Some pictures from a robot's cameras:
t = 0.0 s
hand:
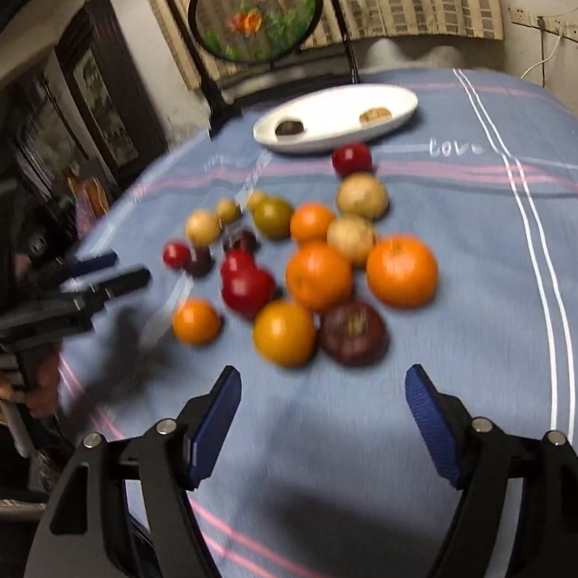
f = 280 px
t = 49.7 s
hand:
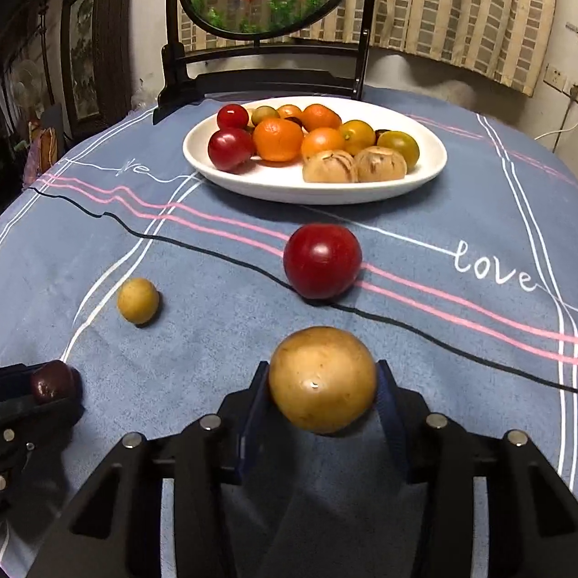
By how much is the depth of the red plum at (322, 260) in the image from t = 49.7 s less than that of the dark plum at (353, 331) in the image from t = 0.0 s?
2.1cm

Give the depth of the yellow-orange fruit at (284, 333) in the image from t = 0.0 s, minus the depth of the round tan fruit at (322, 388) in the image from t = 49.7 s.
5.2cm

